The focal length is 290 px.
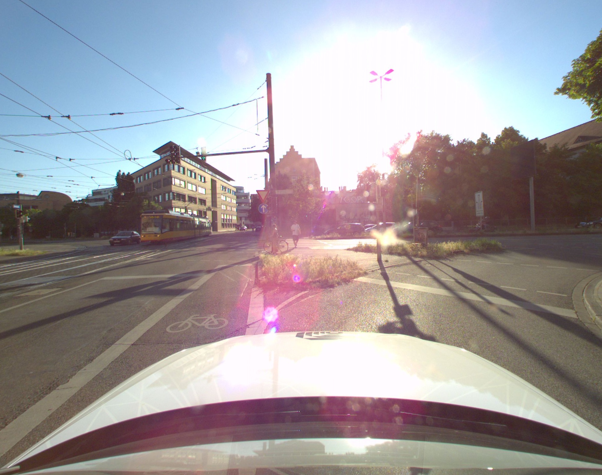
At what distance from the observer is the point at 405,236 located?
932 inches

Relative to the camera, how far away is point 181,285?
7749mm

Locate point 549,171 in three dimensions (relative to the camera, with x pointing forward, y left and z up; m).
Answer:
(38.57, -35.22, 9.21)

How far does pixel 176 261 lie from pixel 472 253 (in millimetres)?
13620

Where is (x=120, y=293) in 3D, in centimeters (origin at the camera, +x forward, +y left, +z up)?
(710, 424, -127)

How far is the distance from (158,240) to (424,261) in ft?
81.0

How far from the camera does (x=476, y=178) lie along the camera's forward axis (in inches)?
1449

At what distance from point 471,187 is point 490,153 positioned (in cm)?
492

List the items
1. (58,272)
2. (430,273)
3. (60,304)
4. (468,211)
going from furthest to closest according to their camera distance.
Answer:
1. (468,211)
2. (58,272)
3. (430,273)
4. (60,304)

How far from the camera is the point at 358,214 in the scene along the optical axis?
5188cm

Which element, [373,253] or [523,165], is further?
[523,165]

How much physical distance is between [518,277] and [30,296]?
40.0 ft

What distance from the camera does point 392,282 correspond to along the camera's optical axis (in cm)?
742

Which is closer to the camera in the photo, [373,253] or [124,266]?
[124,266]

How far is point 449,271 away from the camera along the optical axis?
8.65 m

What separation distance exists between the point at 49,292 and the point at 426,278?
31.5 ft

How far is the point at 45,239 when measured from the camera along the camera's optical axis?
7124 centimetres

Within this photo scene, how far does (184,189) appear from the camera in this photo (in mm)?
74978

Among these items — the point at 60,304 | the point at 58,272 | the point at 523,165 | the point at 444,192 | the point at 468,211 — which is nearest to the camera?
the point at 60,304

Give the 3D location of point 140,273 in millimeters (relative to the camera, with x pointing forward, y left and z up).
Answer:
(10312, 5528, -1193)

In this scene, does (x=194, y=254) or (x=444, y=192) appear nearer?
(x=194, y=254)

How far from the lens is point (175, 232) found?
3092 cm

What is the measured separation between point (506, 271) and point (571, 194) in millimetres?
36604
